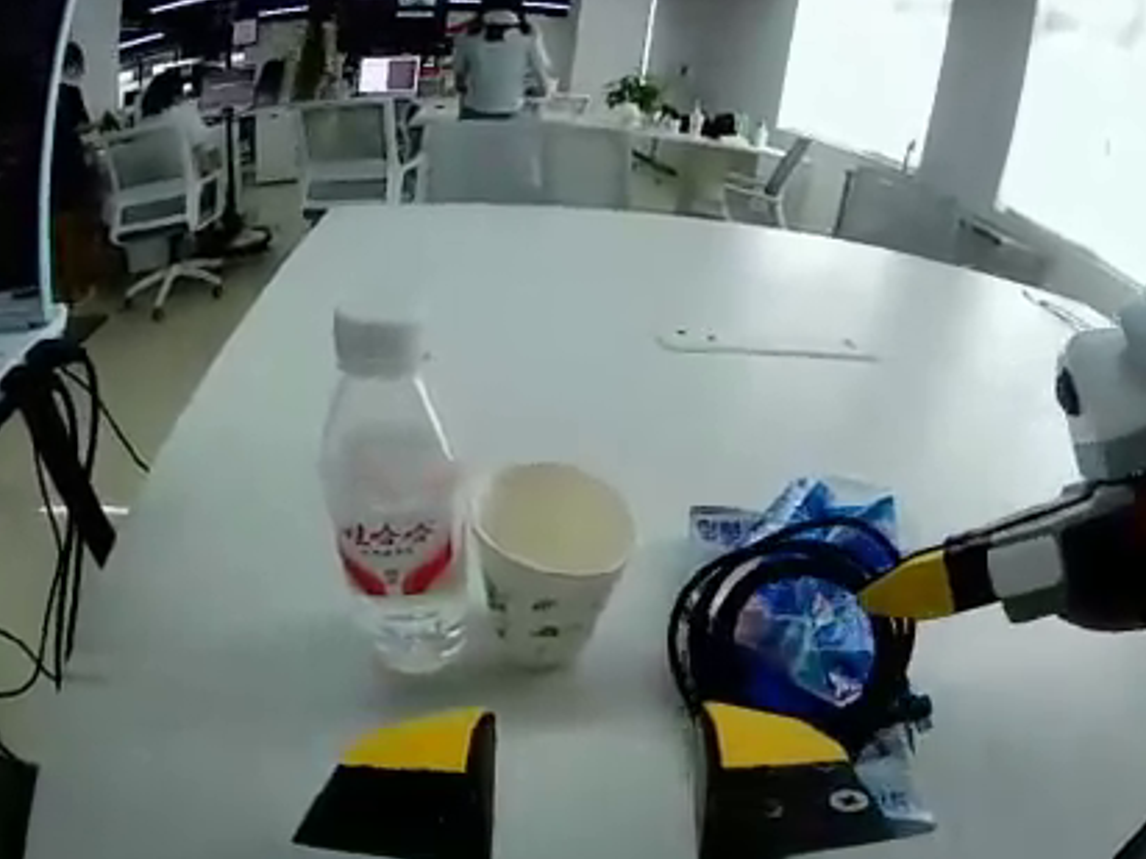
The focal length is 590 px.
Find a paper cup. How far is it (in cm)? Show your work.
Pixel: (552, 529)
Edge pixels: (500, 640), (583, 470)
Size in pixels = √((583 − 500)² + (640 − 470)²) = 189 px
Real size ≈ 8.9 cm
Depth = focal length × real size ÷ size in pixels = 590 × 8.9 ÷ 189 = 27.8 cm
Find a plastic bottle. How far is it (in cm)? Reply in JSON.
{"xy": [390, 473], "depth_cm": 19.1}
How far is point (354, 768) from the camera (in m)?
0.085
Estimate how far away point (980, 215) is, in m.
2.353
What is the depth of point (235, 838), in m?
0.174
